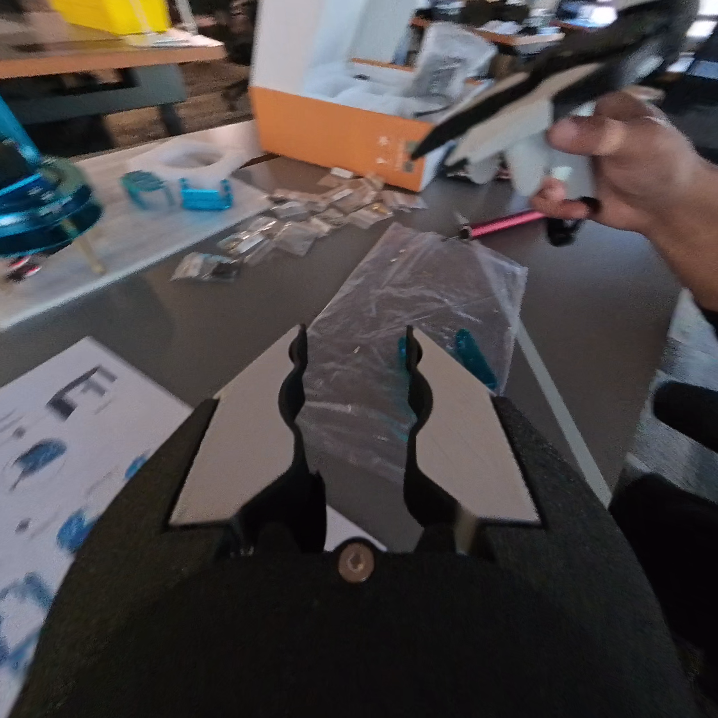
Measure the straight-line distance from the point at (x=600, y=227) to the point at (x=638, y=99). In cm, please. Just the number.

26.6

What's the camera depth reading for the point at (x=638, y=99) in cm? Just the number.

22.4

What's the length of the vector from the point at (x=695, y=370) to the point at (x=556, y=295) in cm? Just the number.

153.7

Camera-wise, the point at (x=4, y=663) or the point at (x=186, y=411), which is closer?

point at (x=4, y=663)

